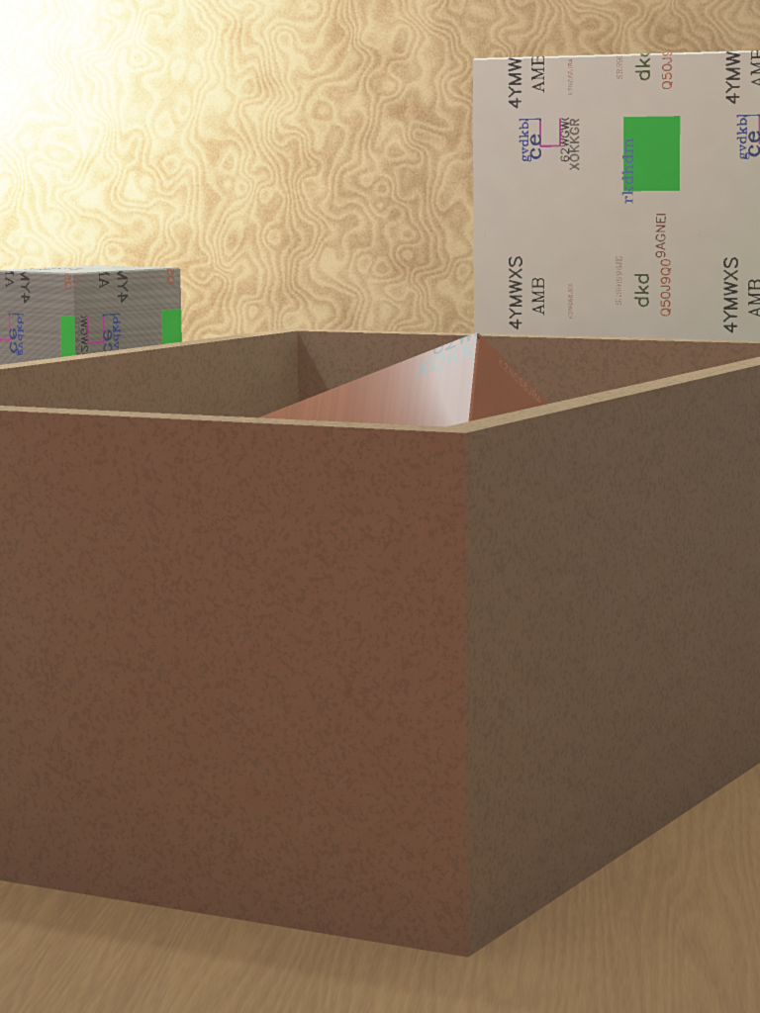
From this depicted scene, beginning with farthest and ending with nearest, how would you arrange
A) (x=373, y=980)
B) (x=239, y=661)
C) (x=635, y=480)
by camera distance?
(x=635, y=480) > (x=239, y=661) > (x=373, y=980)

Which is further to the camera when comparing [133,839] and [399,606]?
[133,839]

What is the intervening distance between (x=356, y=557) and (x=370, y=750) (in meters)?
0.06

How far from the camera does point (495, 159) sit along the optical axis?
1.24 meters

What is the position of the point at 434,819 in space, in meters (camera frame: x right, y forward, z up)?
(0.018, 0.766, -0.101)

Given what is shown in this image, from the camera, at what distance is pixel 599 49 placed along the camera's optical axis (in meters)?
1.62

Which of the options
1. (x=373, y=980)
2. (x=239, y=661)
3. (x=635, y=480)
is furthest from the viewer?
(x=635, y=480)

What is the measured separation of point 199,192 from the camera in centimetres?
166.4

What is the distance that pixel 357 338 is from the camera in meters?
1.20

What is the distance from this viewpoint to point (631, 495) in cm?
86.7

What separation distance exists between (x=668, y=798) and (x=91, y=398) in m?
0.32

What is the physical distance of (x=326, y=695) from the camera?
78.0 cm

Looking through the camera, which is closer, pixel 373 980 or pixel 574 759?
pixel 373 980

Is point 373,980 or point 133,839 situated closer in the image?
point 373,980

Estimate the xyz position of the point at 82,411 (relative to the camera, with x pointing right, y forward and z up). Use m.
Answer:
(-0.103, 0.823, 0.033)

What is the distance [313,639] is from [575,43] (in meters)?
0.93

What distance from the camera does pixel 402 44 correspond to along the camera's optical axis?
5.368ft

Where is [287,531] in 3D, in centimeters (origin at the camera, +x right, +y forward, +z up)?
(-3.0, 77.9, -0.8)

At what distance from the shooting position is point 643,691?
0.89 metres

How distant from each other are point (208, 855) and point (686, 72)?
1.825 feet

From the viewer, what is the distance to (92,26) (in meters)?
1.66

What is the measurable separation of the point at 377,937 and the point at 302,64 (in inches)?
38.30

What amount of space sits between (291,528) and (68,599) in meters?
0.10
